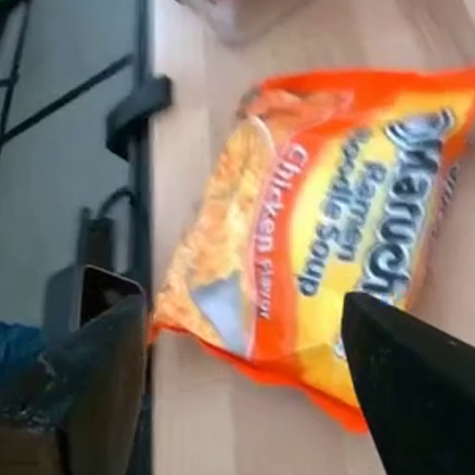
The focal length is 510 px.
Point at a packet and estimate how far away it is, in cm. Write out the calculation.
Location: (330, 184)
Edges: (254, 379), (378, 71)
Size in pixels = sqrt((378 - 254)^2 + (379 - 71)^2) = 332 px
Physical size ≈ 13.6 cm
Distance from the camera = focal length * physical size / size in pixels = 510 * 13.6 / 332 = 20.9 cm
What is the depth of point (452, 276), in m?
0.19
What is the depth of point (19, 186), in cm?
204.6
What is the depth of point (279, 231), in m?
0.20
